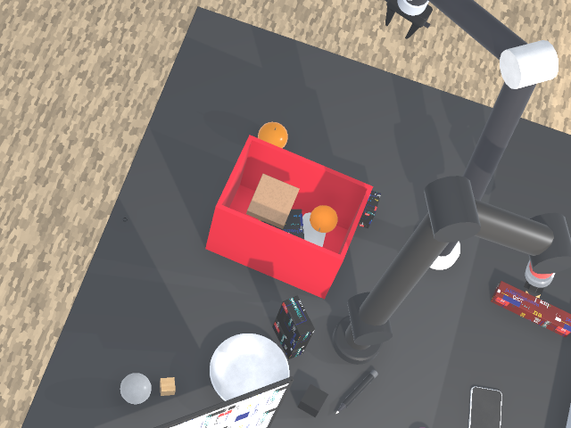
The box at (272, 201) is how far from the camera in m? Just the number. 2.77
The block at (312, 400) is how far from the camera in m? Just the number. 2.71
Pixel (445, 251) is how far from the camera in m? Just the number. 2.91
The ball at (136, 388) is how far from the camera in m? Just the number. 2.64
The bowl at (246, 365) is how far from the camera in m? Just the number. 2.77
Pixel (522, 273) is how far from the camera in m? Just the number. 2.99
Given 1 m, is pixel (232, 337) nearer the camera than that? no
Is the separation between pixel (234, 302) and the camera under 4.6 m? yes
